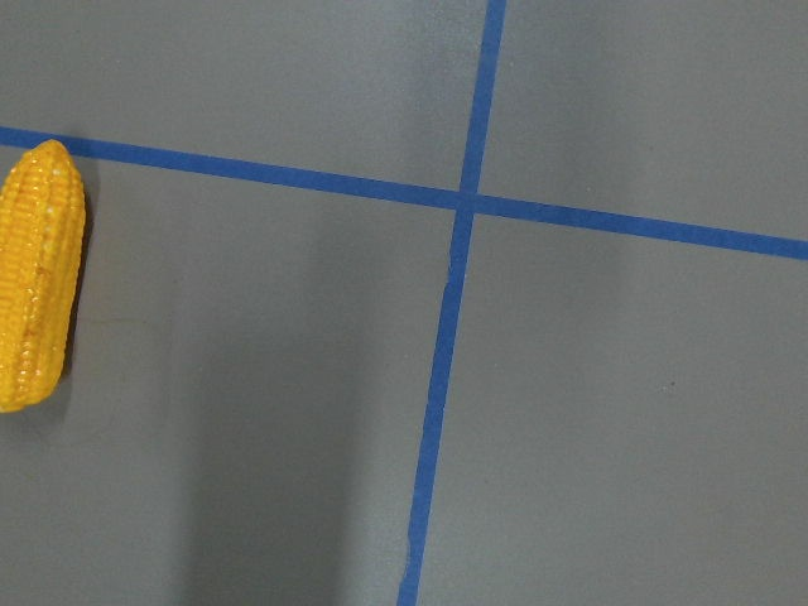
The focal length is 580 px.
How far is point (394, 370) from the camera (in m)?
0.319
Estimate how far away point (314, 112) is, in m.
0.322
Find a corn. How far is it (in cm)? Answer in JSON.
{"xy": [38, 284], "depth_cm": 28.2}
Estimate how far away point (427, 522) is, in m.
0.317
